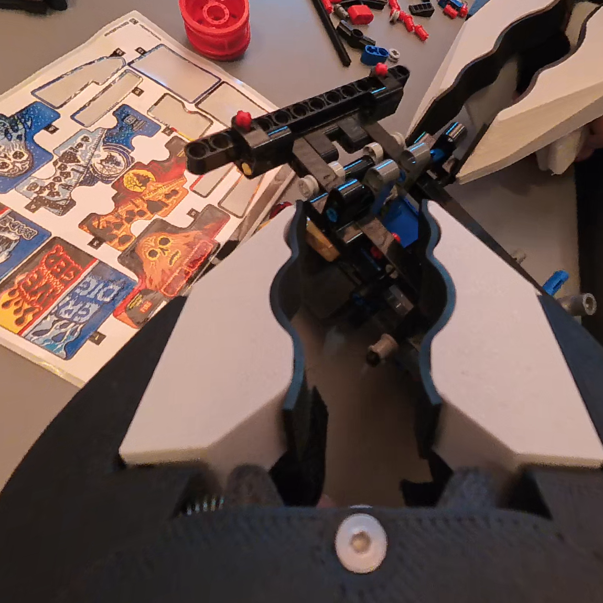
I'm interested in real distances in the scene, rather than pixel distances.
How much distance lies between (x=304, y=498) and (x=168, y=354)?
0.088 metres

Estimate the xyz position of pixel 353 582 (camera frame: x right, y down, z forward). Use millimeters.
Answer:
(7, 30, 50)

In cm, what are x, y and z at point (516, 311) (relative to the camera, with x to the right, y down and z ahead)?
(4.5, 0.2, 8.3)

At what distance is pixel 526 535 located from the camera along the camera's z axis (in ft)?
0.164

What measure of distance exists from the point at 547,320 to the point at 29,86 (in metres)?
0.204

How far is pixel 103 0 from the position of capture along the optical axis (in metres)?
0.199

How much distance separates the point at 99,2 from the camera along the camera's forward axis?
19.8 centimetres

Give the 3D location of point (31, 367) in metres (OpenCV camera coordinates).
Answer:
(-0.079, 0.018, 0.146)

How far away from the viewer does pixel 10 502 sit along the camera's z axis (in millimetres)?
67

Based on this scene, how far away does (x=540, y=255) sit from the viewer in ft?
0.695

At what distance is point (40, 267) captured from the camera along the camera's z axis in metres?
0.156

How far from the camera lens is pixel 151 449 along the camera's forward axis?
0.232 feet

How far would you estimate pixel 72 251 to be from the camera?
6.28 inches

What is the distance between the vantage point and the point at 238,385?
0.254 feet
